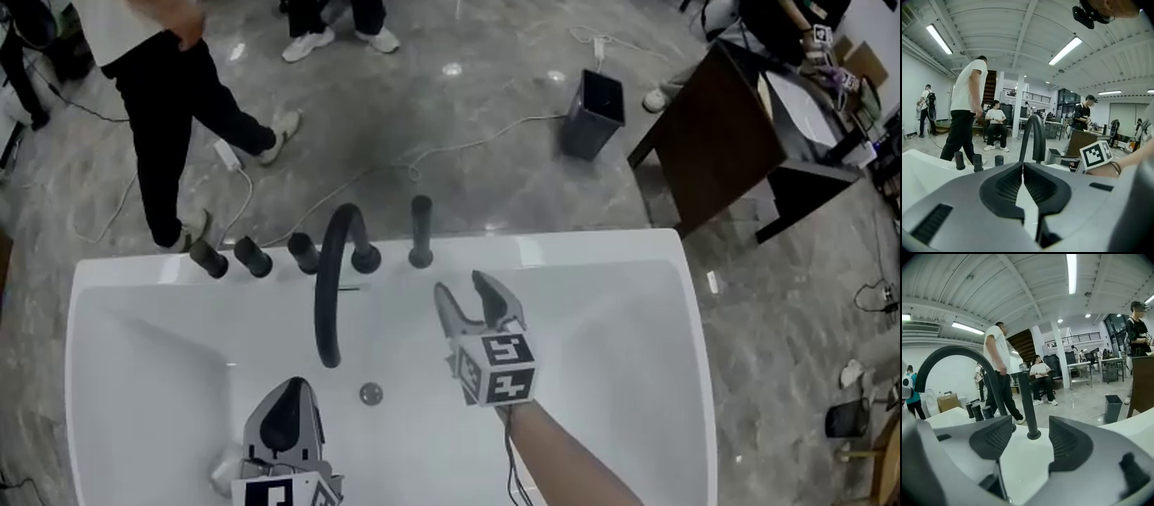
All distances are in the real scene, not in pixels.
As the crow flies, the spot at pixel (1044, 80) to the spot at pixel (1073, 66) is 4.7 feet.
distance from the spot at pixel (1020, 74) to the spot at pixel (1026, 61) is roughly 1.8 feet
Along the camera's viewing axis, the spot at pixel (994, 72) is 9.1 feet out.
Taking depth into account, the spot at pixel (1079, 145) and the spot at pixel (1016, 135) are 7.5 feet apart.
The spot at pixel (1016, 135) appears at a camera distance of 9.8 feet.
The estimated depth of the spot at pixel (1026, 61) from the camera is 7.4 feet.
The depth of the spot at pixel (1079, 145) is 3.7 feet.
